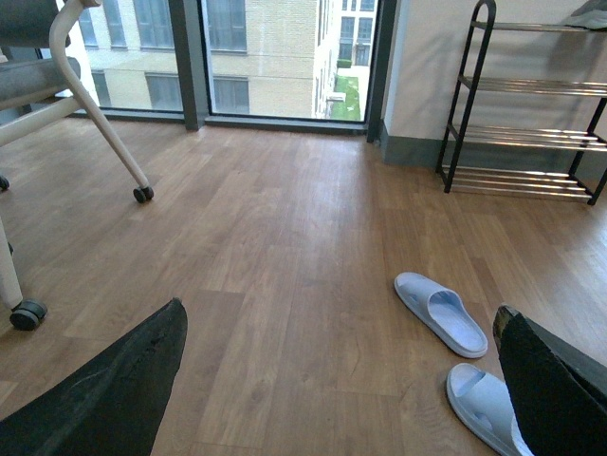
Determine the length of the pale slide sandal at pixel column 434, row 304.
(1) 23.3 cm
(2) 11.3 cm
1

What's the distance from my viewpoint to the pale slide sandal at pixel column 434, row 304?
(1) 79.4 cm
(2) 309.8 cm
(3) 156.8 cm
1

